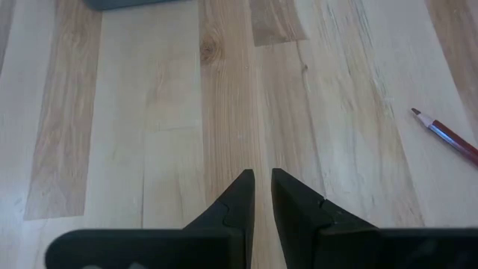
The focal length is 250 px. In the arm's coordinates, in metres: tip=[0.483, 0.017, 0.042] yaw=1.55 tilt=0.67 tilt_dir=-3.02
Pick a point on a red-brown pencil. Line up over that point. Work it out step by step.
Red-brown pencil: pixel (432, 123)
Spot straight below the gripper: (262, 187)
Offset right in the image: about 0.111 m
Offset up in the image: about 0.039 m
Image right, in the arm's axes = (cos(yaw), sin(yaw)) = (cos(1.55), sin(1.55)) = (0.021, 1.000)
Image up, in the arm's axes = (-sin(yaw), cos(yaw)) = (-1.000, 0.021)
Move = offset right * image right + offset up * image up = 0.111 * (0.021, 1.000) + 0.039 * (-1.000, 0.021) = (-0.037, 0.112) m
New position = tip + move = (0.483, 0.017) + (-0.037, 0.112) = (0.446, 0.129) m
Distance to move = sqrt((-0.037)^2 + 0.112^2) = 0.118 m
Lined up before the move (within 0.02 m)? 0.118 >= 0.02, so no
